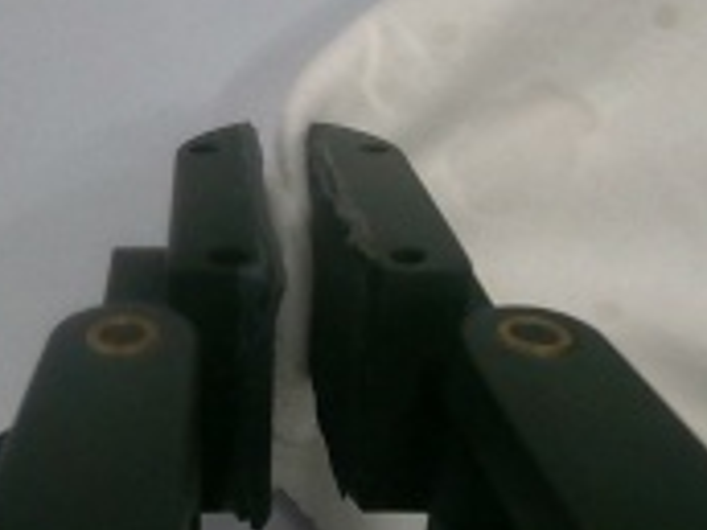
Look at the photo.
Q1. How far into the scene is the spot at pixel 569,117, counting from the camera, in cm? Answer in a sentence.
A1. From the viewpoint of this photo, the spot at pixel 569,117 is 11.8cm away.

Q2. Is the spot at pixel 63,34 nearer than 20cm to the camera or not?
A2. Yes.

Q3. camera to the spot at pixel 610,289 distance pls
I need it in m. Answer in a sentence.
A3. The distance from the camera to the spot at pixel 610,289 is 0.114m.

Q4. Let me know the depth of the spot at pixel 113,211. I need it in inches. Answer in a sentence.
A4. The depth of the spot at pixel 113,211 is 4.2in.

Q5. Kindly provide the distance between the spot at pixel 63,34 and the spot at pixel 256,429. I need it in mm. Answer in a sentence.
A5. A string stretched from the spot at pixel 63,34 to the spot at pixel 256,429 would measure 61mm.

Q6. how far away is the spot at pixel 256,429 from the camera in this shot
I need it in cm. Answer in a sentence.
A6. The estimated depth of the spot at pixel 256,429 from the camera is 8.4cm.

